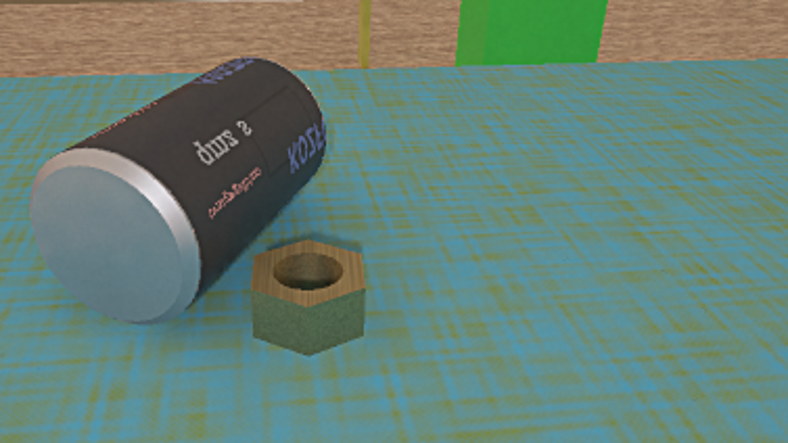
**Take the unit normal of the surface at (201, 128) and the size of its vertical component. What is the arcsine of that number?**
62°

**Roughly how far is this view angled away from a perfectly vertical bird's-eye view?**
62°

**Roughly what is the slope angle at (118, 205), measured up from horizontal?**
90°

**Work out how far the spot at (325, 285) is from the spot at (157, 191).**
0.074 m

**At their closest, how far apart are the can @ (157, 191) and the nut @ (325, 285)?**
0.007 m

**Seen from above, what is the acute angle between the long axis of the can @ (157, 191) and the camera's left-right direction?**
74°

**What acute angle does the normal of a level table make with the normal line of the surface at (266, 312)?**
90°

